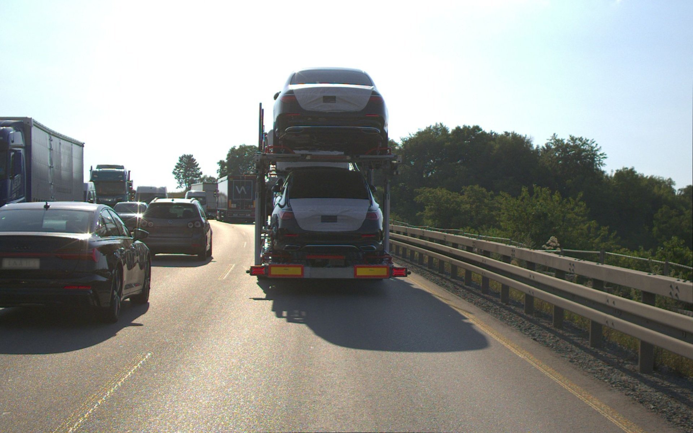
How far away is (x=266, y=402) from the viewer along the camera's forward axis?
9.28 m

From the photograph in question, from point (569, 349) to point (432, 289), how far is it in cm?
874

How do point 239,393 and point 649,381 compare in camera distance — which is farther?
point 649,381

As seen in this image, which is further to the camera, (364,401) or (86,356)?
(86,356)

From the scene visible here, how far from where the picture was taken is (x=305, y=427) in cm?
844

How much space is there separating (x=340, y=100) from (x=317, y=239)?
2.89 m

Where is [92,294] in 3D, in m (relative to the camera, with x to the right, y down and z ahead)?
(-2.72, 0.88, 13.37)

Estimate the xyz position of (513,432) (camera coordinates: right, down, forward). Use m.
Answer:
(1.13, 1.46, 8.24)

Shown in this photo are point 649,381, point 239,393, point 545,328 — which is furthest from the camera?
point 545,328

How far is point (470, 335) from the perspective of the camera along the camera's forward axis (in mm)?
14314

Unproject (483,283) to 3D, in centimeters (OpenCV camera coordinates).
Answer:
(270, 136, 2398)

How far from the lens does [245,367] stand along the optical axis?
1137 cm

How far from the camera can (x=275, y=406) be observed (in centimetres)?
911

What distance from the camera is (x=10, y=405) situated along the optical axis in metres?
8.96

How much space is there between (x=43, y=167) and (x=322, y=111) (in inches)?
880

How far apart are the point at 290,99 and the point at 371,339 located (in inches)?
259

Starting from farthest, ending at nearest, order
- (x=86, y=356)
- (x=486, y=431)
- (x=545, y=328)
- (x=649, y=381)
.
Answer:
(x=545, y=328)
(x=86, y=356)
(x=649, y=381)
(x=486, y=431)

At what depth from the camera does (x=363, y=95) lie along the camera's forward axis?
1927 cm

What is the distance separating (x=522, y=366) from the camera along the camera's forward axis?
11634 millimetres

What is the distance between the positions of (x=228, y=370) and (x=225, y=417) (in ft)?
7.42

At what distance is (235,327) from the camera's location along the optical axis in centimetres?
1472

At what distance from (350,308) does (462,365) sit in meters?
6.09

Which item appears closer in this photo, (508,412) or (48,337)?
(508,412)
